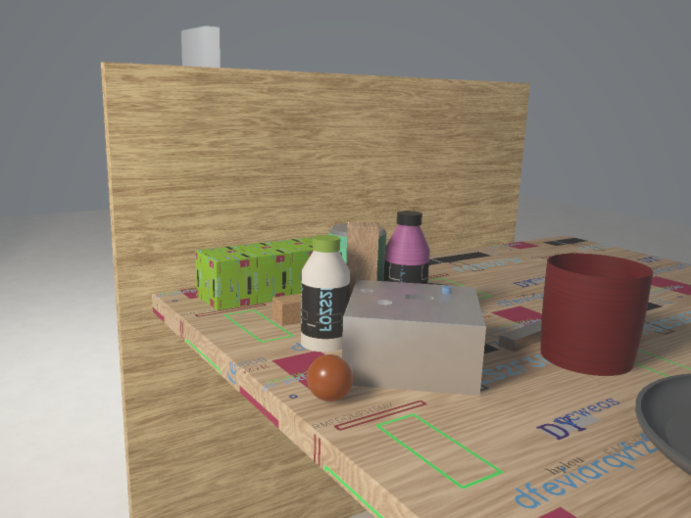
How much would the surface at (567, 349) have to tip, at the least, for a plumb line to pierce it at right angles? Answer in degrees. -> 86
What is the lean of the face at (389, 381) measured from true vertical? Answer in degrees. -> 0
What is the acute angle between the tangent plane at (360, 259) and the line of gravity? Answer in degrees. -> 0
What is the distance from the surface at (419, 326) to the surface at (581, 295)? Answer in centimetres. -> 17.8
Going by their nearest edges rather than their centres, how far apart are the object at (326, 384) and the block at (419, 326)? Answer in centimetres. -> 1.2
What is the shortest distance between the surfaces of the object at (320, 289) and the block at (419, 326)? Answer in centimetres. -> 0.6
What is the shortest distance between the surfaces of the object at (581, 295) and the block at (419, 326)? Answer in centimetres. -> 7.3
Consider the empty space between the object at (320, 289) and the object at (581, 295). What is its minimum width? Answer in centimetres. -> 21.2
